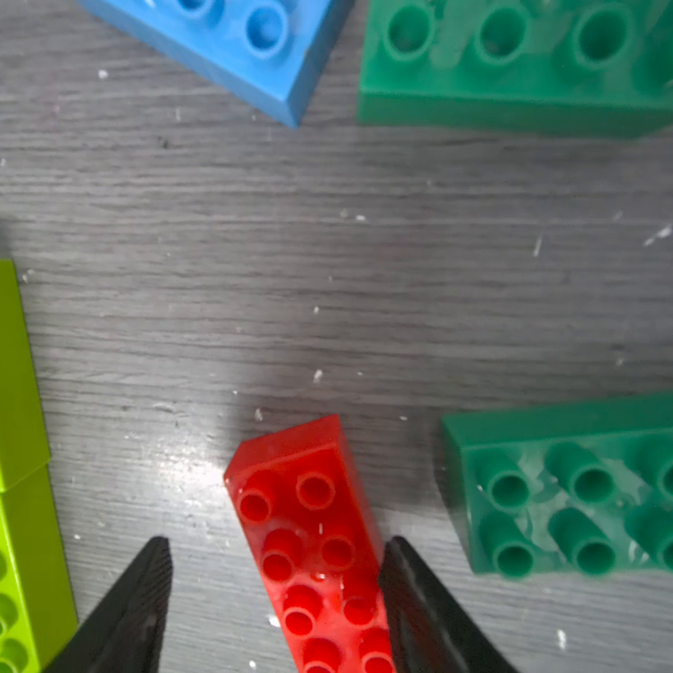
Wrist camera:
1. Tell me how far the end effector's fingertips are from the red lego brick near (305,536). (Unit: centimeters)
0.9 centimeters
